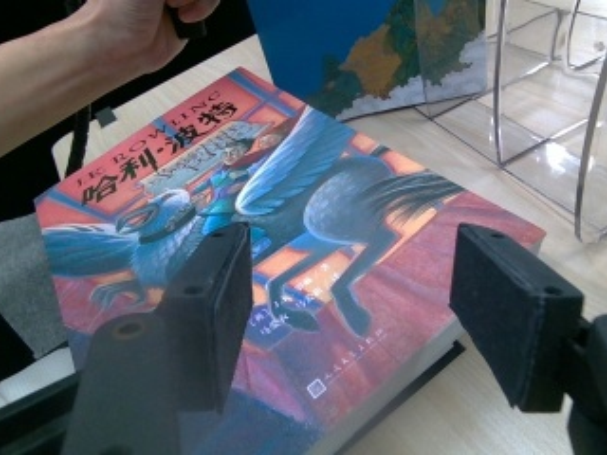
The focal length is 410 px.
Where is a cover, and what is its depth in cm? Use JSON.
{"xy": [348, 61], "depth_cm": 32.6}
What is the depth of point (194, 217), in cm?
21.1
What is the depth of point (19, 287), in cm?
143.3
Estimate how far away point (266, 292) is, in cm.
16.6
